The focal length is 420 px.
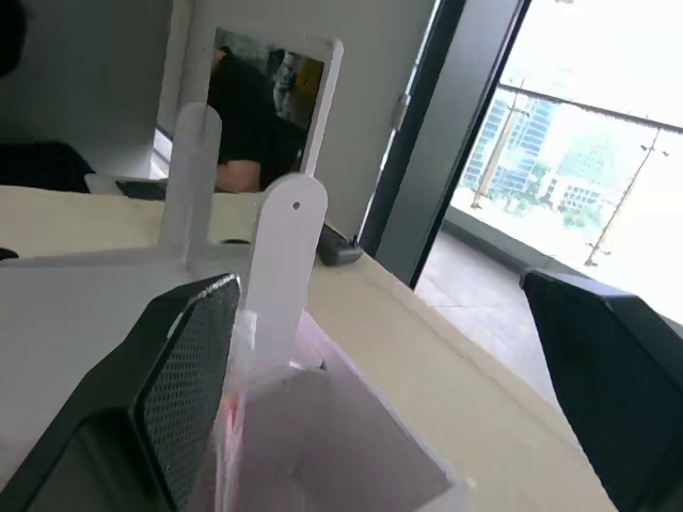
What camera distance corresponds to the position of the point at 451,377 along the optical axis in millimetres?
564

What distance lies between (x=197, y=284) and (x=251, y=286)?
148 millimetres

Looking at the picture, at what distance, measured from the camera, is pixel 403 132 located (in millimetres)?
896

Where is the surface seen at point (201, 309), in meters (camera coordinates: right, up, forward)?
(-0.027, -0.011, 0.080)

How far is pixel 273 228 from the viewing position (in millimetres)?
228

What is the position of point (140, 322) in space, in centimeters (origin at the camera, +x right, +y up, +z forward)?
(-3.5, -1.2, 7.3)

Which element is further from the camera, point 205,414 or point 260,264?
point 260,264

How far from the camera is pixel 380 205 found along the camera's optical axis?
3.164ft

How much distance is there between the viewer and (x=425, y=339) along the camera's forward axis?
0.628 m

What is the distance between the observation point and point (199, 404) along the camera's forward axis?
0.249 ft

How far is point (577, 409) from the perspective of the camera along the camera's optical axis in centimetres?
8.0

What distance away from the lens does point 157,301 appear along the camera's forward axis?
79 millimetres

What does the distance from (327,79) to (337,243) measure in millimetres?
541

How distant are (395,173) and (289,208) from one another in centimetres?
73.8

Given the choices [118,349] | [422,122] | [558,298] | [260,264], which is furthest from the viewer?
[422,122]

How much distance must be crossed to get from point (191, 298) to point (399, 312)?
2.031 ft

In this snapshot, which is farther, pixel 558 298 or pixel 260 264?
pixel 260 264

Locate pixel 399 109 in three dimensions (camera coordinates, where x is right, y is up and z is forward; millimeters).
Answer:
(121, 302, 885)

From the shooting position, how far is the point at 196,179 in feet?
1.162

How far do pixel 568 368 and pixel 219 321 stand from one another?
0.072 m

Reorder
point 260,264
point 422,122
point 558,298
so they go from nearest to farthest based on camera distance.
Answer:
1. point 558,298
2. point 260,264
3. point 422,122

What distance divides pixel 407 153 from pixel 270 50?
0.698 meters
